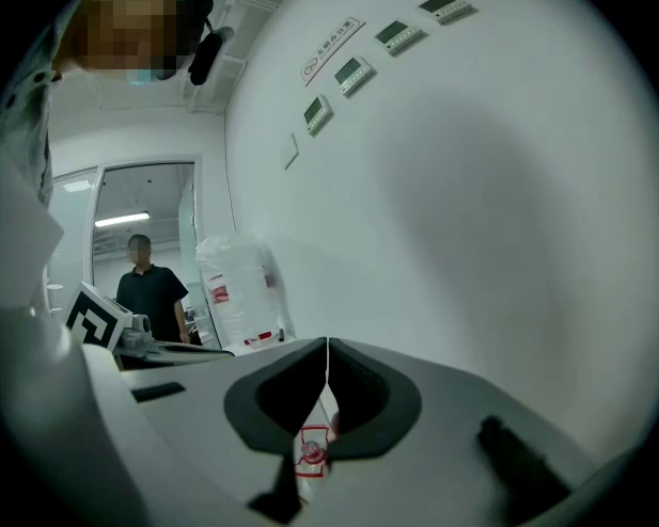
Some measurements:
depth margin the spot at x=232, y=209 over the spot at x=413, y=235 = 83 cm.
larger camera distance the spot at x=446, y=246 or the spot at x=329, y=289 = The spot at x=329, y=289.
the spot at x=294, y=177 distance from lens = 45 cm.
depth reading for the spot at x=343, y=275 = 38 cm.
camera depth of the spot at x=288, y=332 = 67 cm.
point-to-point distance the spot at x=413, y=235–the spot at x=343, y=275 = 19 cm.
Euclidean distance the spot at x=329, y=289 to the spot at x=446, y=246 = 29 cm.
